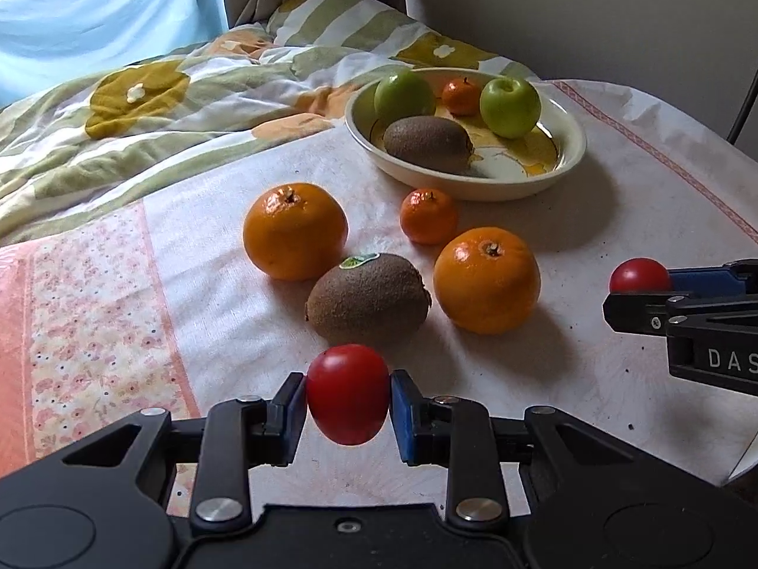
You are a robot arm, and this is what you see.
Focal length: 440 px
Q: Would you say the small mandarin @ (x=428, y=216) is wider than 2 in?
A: Nope
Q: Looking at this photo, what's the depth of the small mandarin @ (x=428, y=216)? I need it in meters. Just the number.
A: 0.265
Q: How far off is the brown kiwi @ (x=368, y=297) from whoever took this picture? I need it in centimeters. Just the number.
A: 21.3
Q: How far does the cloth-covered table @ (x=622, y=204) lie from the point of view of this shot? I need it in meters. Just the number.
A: 0.305
